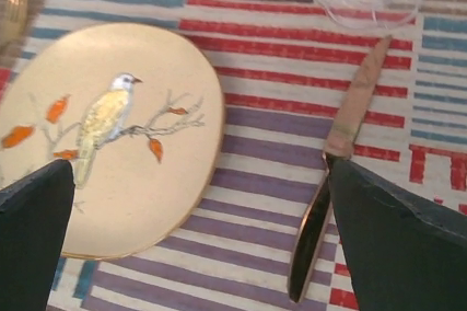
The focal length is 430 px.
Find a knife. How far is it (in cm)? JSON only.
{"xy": [349, 117], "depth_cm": 32.2}
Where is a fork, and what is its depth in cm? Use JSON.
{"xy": [16, 2], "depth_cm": 44.2}
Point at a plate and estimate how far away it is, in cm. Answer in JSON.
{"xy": [120, 99], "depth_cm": 36.1}
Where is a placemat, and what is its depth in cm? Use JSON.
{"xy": [196, 307], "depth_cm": 29.3}
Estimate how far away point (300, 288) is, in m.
0.284
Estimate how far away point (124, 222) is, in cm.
31.6
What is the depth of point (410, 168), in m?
0.301
